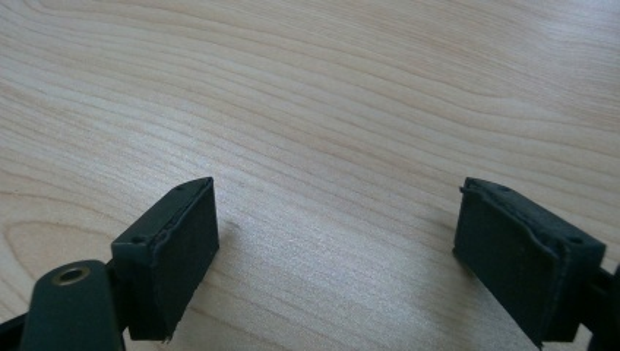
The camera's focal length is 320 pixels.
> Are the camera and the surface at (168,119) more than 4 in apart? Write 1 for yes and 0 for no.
1
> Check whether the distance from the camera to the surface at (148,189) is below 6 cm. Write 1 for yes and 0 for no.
0
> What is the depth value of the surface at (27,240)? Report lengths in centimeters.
10.3 cm.
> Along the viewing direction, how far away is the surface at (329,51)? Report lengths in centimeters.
14.4 cm.
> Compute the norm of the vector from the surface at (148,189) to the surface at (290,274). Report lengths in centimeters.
5.9 cm.
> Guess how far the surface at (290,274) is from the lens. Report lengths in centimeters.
9.8 cm.
